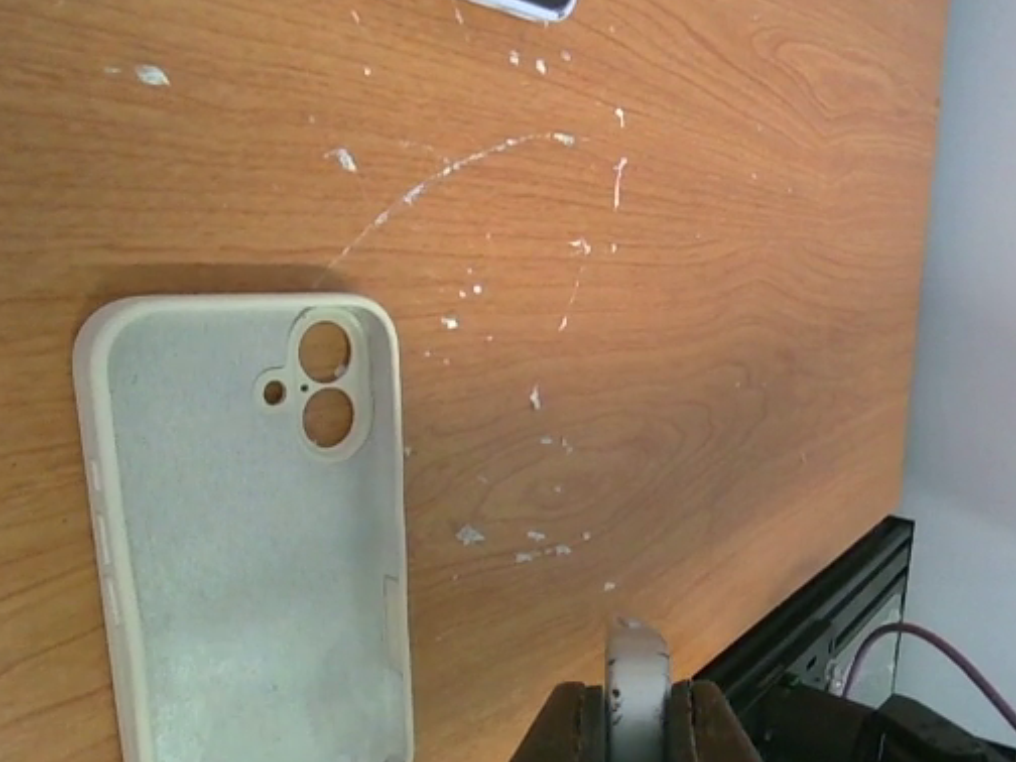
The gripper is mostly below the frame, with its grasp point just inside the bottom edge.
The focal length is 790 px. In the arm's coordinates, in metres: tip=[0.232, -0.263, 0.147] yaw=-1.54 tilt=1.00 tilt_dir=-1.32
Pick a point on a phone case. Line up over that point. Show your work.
Phone case: pixel (250, 521)
Spot straight below the gripper: (115, 525)
Offset right in the image ≈ 0.032 m
Offset up in the image ≈ -0.009 m
Image right, in the arm's axes = (cos(yaw), sin(yaw)) = (cos(-1.54), sin(-1.54)) = (0.031, -1.000)
Image up, in the arm's axes = (-sin(yaw), cos(yaw)) = (1.000, 0.031)
Move = offset right * image right + offset up * image up = 0.032 * (0.031, -1.000) + (-0.009) * (1.000, 0.031) = (-0.008, -0.032) m
Target = tip + move = (0.232, -0.263) + (-0.008, -0.032) = (0.224, -0.295) m
Distance to move = sqrt((-0.008)^2 + (-0.032)^2) = 0.033 m
Lined up before the move (within 0.02 m)? 0.033 >= 0.02, so no
